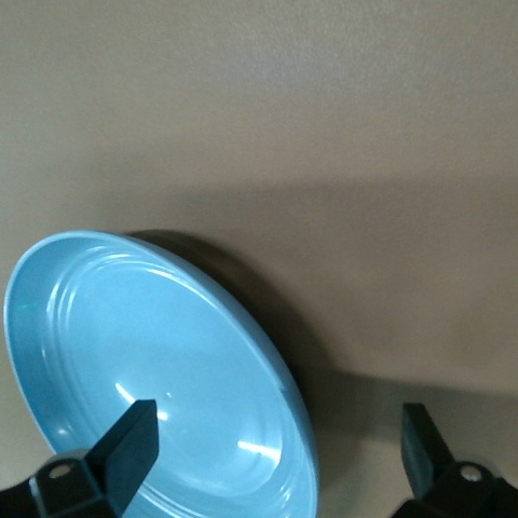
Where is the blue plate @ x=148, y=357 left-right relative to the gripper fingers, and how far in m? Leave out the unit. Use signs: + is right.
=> -0.077
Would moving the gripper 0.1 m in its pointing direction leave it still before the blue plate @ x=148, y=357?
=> No
